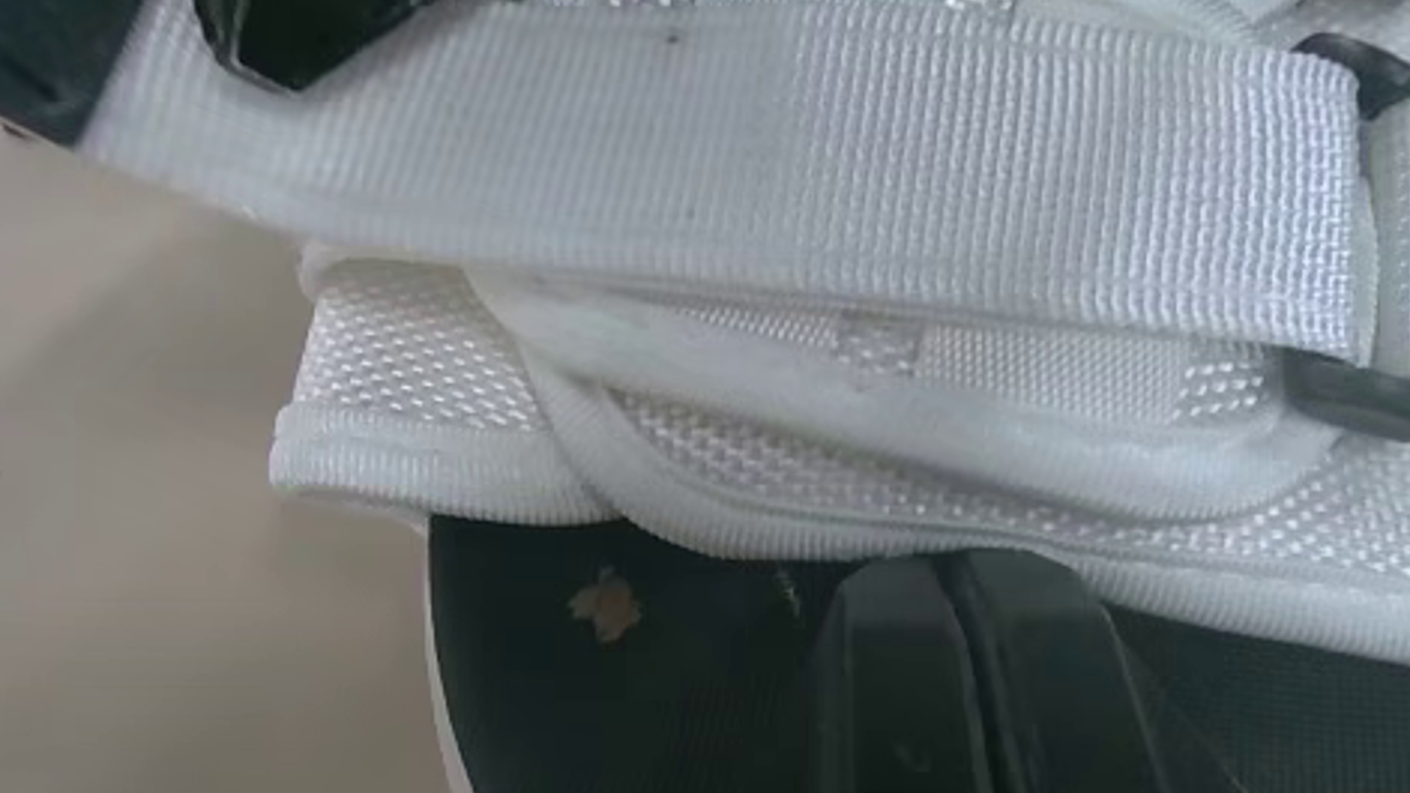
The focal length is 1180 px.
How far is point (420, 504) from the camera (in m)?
0.097
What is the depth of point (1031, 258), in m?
0.088
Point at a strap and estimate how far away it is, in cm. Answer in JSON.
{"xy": [1037, 172], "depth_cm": 9.0}
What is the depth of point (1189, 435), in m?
0.088
